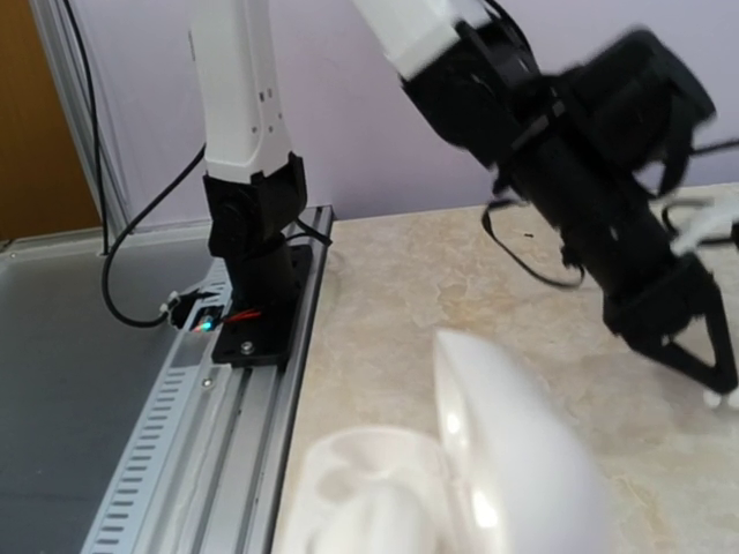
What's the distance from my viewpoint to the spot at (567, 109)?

0.322 metres

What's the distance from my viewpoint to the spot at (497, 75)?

0.321 metres

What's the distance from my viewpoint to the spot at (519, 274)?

0.568 metres

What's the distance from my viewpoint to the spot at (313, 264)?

0.636 metres

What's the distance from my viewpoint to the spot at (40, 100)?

1.257 metres

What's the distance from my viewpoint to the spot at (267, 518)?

0.364 metres

